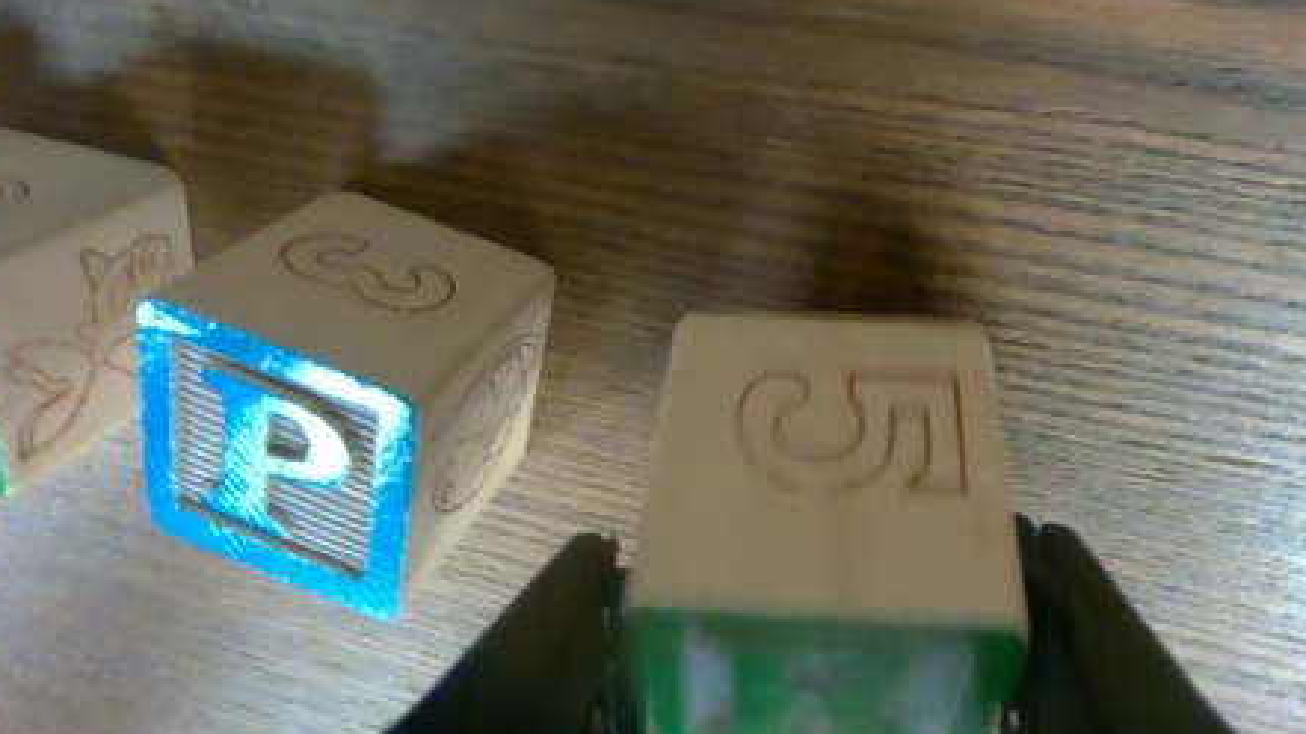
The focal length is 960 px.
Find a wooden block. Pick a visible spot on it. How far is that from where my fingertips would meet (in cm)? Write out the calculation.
Where the fingertips would meet: at (756, 589), depth ≈ 9.5 cm
Wooden block: at (342, 344), depth ≈ 9.1 cm
Forward = object depth - fingertip depth = 9.1 - 9.5 = -0.4 cm
Right of the fingertips ≈ -3.9 cm
Down from the fingertips ≈ -2.5 cm
Straight-line distance = sqrt(forward^2 + right^2 + down^2) = sqrt((-0.4)^2 + (-3.9)^2 + (-2.5)^2) = 4.6 cm
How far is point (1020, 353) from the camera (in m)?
0.105
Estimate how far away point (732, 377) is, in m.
0.090
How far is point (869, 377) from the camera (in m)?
0.090
